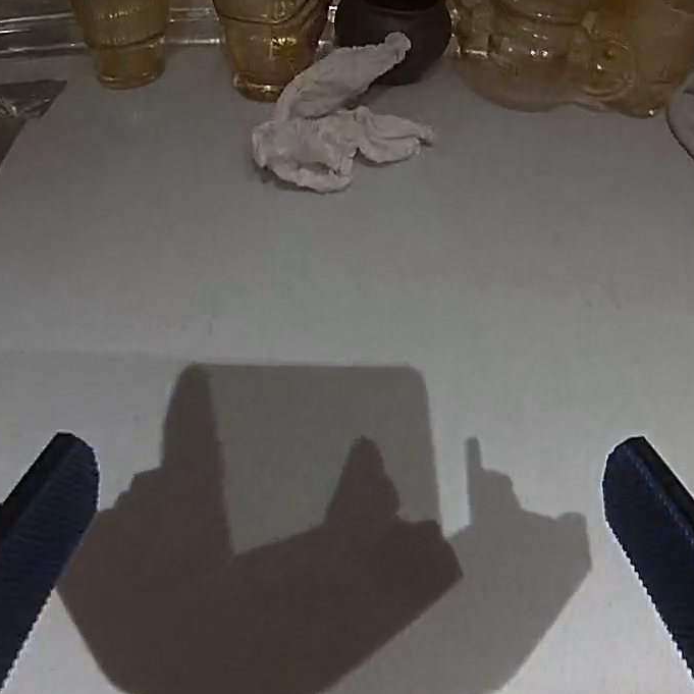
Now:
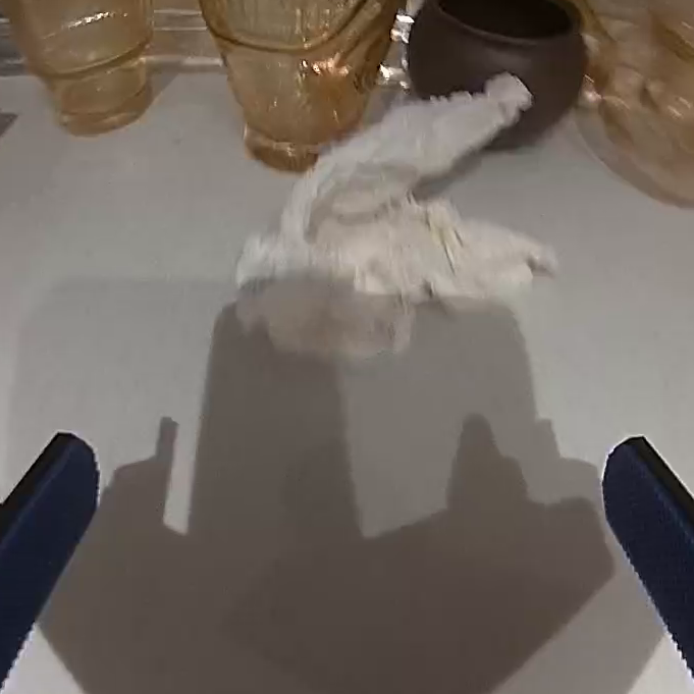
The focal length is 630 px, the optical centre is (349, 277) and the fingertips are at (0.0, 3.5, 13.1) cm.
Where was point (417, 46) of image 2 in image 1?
[341, 21]
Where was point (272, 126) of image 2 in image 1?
[254, 74]
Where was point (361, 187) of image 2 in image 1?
[316, 95]
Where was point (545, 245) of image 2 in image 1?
[426, 127]
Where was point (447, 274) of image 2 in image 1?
[369, 144]
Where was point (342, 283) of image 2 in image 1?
[309, 145]
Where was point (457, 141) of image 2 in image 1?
[369, 71]
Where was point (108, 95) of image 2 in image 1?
[135, 64]
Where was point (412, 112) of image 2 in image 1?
[342, 53]
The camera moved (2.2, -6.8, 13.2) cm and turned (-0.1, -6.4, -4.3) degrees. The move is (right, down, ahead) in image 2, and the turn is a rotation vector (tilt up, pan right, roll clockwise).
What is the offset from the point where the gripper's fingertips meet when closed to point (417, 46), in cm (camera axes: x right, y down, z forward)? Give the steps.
Match in image 1: (341, 21)
Lens distortion: too large to triangulate
Depth by eye ≈ 21.9 cm
Right of the camera ≈ 2.5 cm
Down from the camera ≈ -8.5 cm
Offset = (right, down, depth) - fingertips = (2.5, -8.5, 21.9) - (0.0, 3.5, 13.1) = (2.5, -12.0, 8.8) cm
Between the fingers? no
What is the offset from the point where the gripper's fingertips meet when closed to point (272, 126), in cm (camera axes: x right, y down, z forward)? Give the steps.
Match in image 1: (254, 74)
Lens distortion: small
Corrected for the turn = (254, 74) rotated by (0.1, 6.4, 4.3) degrees = (340, 71)
Shift in x = 340 - 272 = 68 px
Pixels from centre = 340 - 349 = -9 px
Depth = (focal length * move right - pixels from centre * move ahead) / shift = (630 * 2.2 - (-9) * 13.2) / 68 = (1386 - (-118.8)) / 68 = 1504.8 / 68 = 22.1 cm
Right of the camera = (x - centre x) * depth / focal length = (272 - 349) * 22.1 / 630 = -2.7 cm
Down from the camera = (y - centre y) * depth / focal length = (126 - 277) * 22.1 / 630 = -5.3 cm
Offset = (right, down, depth) - fingertips = (-2.7, -5.3, 22.1) - (0.0, 3.5, 13.1) = (-2.7, -8.8, 9.0) cm
Between the fingers? no
